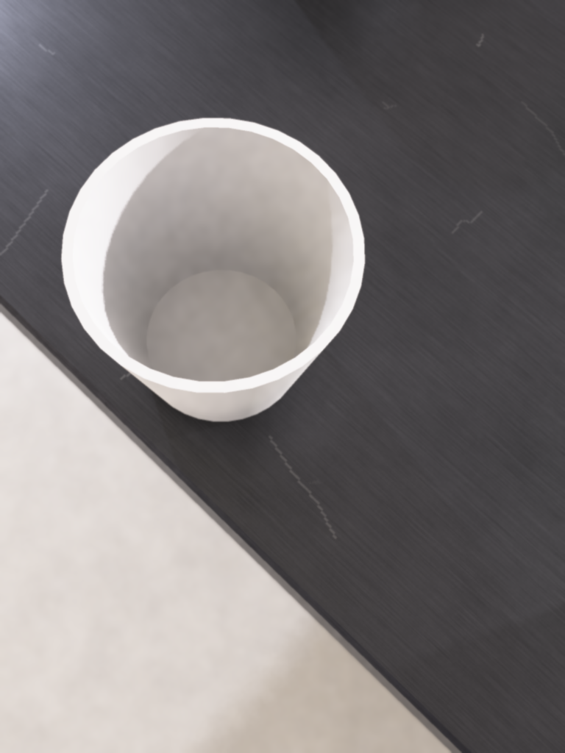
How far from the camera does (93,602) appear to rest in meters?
1.11

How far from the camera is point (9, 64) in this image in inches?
13.99

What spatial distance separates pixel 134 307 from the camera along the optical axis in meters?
0.30

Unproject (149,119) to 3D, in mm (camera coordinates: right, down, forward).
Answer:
(-51, -99, 350)

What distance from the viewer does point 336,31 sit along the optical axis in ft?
1.20

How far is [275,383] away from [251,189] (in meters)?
0.07

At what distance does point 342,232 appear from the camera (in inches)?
10.31

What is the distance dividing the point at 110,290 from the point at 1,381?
3.165 ft

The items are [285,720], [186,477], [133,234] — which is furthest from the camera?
[285,720]

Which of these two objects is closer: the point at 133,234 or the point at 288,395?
the point at 133,234

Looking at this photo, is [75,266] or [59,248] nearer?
[75,266]

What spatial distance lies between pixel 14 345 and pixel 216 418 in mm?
963

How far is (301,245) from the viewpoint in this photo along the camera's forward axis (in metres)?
0.29

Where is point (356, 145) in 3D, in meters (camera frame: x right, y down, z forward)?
(0.028, -0.089, 0.350)

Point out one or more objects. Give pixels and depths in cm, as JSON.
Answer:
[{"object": "cup", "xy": [213, 262], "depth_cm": 32.3}]

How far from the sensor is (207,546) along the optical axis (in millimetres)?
1135

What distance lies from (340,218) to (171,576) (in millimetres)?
923

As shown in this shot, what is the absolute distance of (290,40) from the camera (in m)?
0.36
